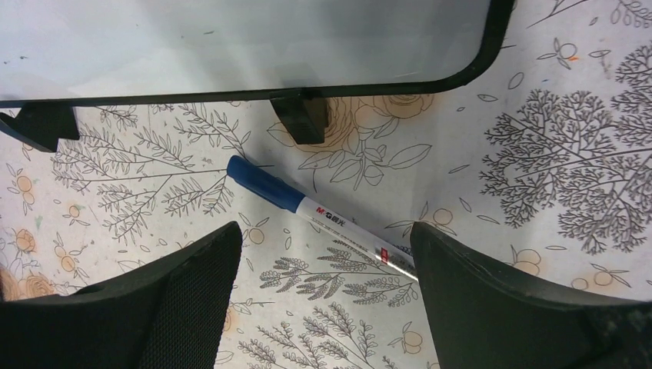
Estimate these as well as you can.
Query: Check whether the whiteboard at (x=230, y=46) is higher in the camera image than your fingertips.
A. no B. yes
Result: B.
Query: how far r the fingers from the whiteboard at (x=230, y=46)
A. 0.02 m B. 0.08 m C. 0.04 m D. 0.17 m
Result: B.
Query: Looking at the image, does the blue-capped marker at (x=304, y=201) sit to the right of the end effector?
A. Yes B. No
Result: B.
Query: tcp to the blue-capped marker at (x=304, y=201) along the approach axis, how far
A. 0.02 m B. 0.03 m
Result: A.
